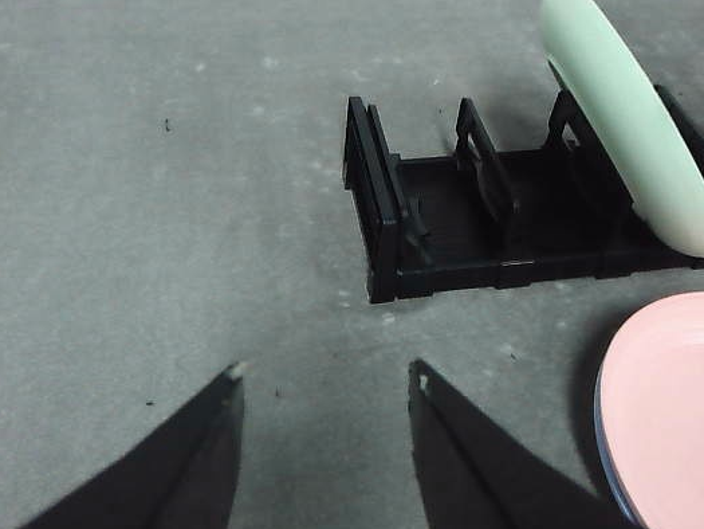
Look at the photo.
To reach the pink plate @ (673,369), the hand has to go right.
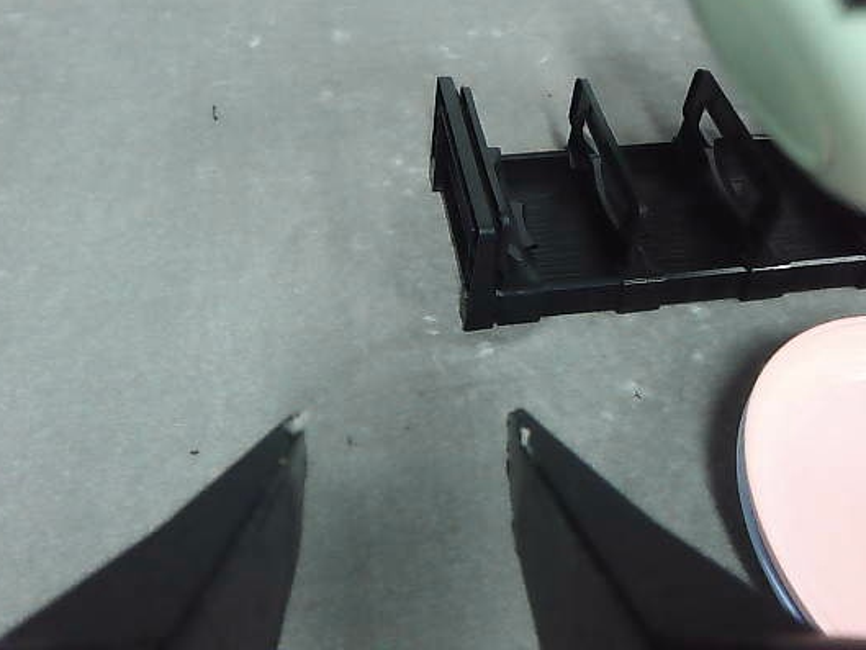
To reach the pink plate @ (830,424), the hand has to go right.
